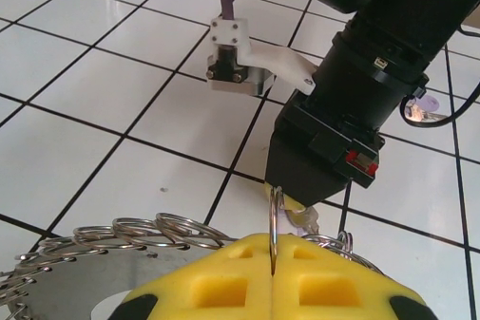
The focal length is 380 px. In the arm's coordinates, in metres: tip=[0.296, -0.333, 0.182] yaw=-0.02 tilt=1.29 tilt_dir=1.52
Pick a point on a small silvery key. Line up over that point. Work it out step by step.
Small silvery key: pixel (305, 217)
Going straight down, the gripper lands: below the image
Error right in the image ~ 0.046 m
Error up in the image ~ 0.113 m
Image right, in the arm's axes = (cos(yaw), sin(yaw)) = (cos(-0.02), sin(-0.02)) = (1.000, -0.020)
Image up, in the arm's axes = (-sin(yaw), cos(yaw)) = (0.020, 1.000)
Move = error right * image right + error up * image up = 0.046 * (1.000, -0.020) + 0.113 * (0.020, 1.000) = (0.048, 0.112) m
Target = tip + move = (0.296, -0.333) + (0.048, 0.112) = (0.344, -0.221) m
Length of the move = sqrt(0.048**2 + 0.112**2) = 0.122 m
Lined up before the move (within 0.02 m)? 0.122 >= 0.02, so no
